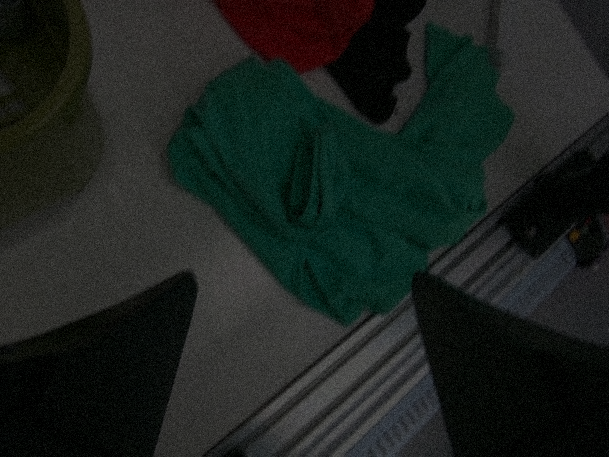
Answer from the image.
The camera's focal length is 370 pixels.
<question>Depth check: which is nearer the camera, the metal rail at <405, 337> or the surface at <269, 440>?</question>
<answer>The surface at <269, 440></answer>
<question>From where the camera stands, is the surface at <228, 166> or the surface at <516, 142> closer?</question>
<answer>The surface at <228, 166></answer>
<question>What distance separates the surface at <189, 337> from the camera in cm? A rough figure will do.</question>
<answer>35 centimetres</answer>
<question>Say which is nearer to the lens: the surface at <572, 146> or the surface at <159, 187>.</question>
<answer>The surface at <159, 187></answer>
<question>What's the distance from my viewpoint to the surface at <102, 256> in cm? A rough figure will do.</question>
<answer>34 centimetres</answer>
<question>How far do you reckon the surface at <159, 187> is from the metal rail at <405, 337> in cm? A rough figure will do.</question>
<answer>31 centimetres</answer>
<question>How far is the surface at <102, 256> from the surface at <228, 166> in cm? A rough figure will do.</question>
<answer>14 centimetres</answer>
